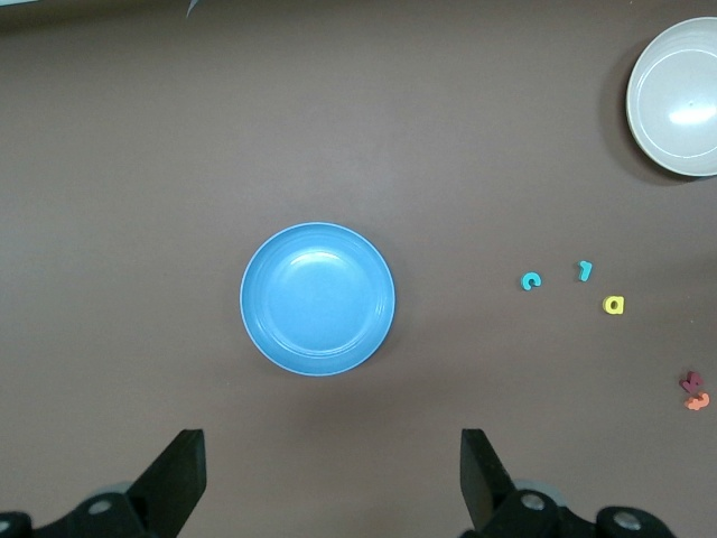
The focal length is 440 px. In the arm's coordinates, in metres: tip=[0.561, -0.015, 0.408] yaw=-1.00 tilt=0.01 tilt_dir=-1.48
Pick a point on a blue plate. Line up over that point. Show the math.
Blue plate: at (317, 296)
Where the gripper would land: (352, 292)
Gap right in the picture ≈ -0.046 m
Gap up in the picture ≈ -0.004 m
Picture right, in the arm's axes = (cos(yaw), sin(yaw)) = (cos(-1.00), sin(-1.00)) = (0.540, -0.841)
Picture up, in the arm's axes = (-sin(yaw), cos(yaw)) = (0.841, 0.540)
Move = gap right * picture right + gap up * picture up = -0.046 * (0.540, -0.841) + (-0.004) * (0.841, 0.540) = (-0.028, 0.037) m
Target = tip + move = (0.561, -0.015) + (-0.028, 0.037) = (0.533, 0.022) m
Length of the move = sqrt((-0.028)^2 + 0.037^2) = 0.046 m
Already lined up (within 0.02 m)? 0.046 >= 0.02, so no
